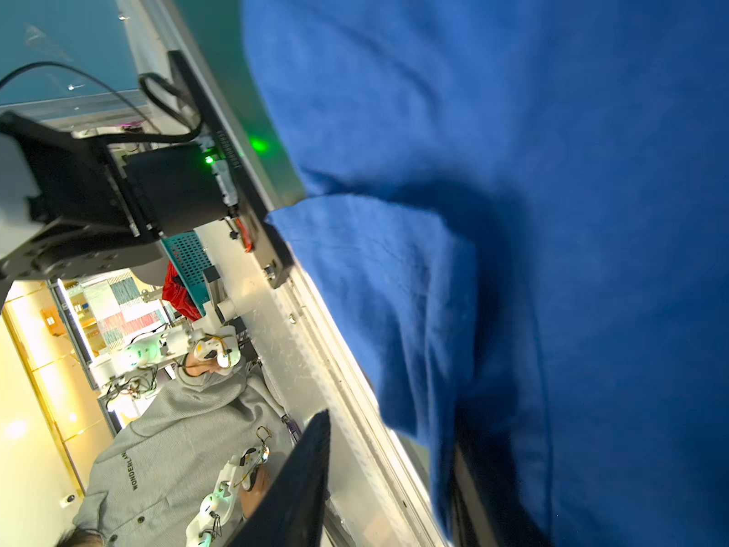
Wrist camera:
How much more remote from the camera is the spot at (x=78, y=255) than the spot at (x=376, y=386)? A rough figure will do. Don't use digits.
seven centimetres
What's the depth of the spot at (x=186, y=129) in this frame? A rough figure will do. Don't use digits.
twenty-seven centimetres
What's the distance from my viewpoint to the spot at (x=459, y=495)? A rough figure will do. Don't use digits.
eight centimetres
If I'm looking through this camera, how far away is the spot at (x=274, y=501)? A rough figure will do. Don't use digits.
seven centimetres
Distance of the spot at (x=226, y=177) from the lens? A rough figure will do. Don't use digits.
twenty-four centimetres
Compute the norm of the vector from the spot at (x=273, y=414) to the spot at (x=186, y=129). A rough figure will do. Don't use digits.
eighty-one centimetres
Estimate how far from the lens the spot at (x=273, y=414) is. A rough figure will do. Don't use digits.
ninety-one centimetres
